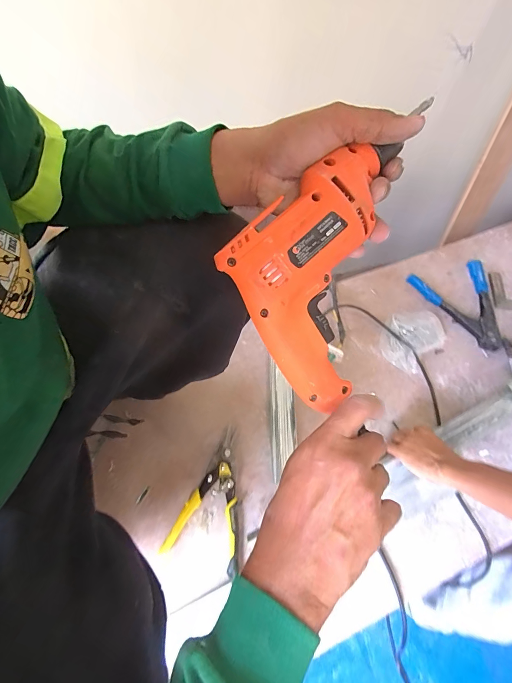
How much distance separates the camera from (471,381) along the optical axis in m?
0.710

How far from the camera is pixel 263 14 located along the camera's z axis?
61.2cm

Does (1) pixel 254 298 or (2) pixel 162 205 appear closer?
(1) pixel 254 298

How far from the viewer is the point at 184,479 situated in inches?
24.20

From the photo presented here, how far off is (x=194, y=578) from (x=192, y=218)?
542 mm

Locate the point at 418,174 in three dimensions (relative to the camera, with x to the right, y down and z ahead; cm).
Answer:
(62.0, -64.0, 127.0)

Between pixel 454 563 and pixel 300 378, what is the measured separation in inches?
21.42

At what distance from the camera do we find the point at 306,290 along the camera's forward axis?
0.278 m

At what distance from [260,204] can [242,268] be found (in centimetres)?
7.9

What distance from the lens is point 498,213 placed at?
1588 mm

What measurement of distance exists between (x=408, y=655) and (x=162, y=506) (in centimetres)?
104.6

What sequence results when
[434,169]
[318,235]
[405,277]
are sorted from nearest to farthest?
[318,235] < [405,277] < [434,169]

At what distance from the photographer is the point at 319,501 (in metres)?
0.235

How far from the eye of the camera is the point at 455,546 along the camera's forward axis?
1.926 feet

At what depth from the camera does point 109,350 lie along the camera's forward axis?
0.342 metres

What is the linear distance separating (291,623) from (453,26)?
116.0cm

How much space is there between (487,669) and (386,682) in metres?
0.305

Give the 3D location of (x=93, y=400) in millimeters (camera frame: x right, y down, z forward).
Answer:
(-165, 60, 335)

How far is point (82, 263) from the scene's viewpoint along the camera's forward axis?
36.7 centimetres

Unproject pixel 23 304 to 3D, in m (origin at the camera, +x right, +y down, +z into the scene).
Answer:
(-0.183, -0.029, 0.261)

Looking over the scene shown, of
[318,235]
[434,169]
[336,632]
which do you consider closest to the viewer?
[318,235]

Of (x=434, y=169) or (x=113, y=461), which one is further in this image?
(x=434, y=169)

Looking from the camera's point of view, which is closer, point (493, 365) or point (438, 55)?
point (493, 365)
